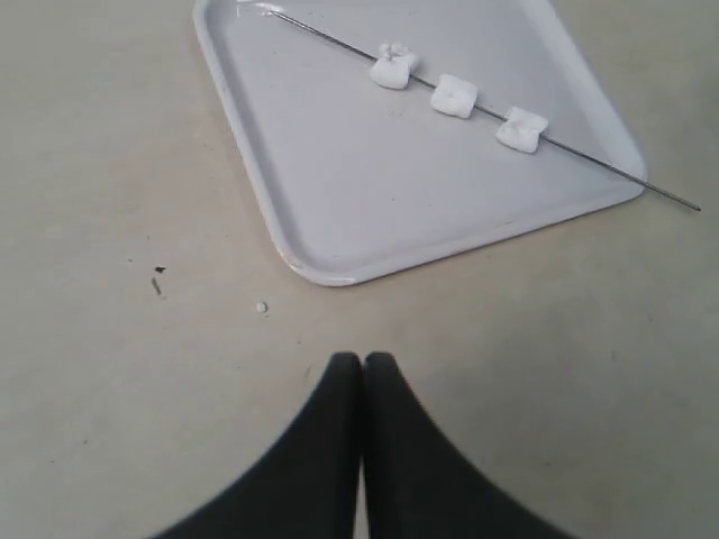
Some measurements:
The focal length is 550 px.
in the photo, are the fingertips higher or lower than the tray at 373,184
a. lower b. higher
a. lower
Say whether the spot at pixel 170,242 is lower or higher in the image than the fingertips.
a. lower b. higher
b. higher
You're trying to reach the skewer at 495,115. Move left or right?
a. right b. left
a. right
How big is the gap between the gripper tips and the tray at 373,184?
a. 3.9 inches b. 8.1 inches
b. 8.1 inches
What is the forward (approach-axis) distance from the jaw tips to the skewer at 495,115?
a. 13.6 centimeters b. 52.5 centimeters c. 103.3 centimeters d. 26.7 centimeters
d. 26.7 centimeters
